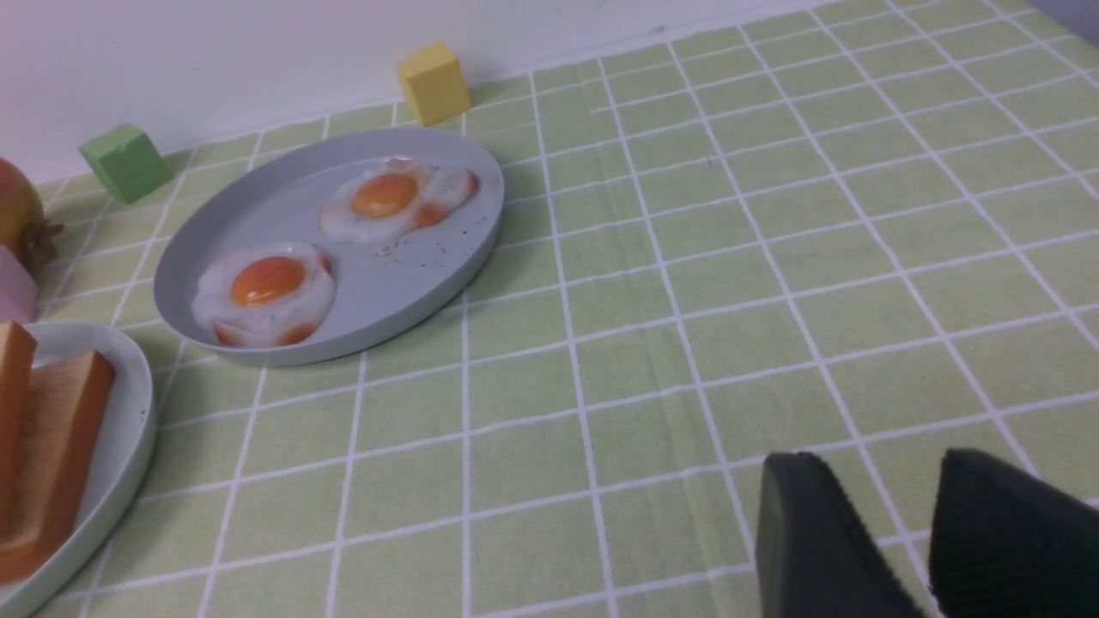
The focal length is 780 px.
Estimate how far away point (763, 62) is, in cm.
49.1
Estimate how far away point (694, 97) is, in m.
0.475
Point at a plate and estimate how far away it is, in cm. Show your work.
Position in the image: (395, 286)
Opposite edges: (165, 321), (502, 175)
Span in the image = √((502 − 165)² + (321 − 175)²) = 367 px
True span ≈ 18.3 cm
Depth = focal length × true span / span in the image = 780 × 18.3 / 367 = 38.9 cm
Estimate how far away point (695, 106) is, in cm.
46.6
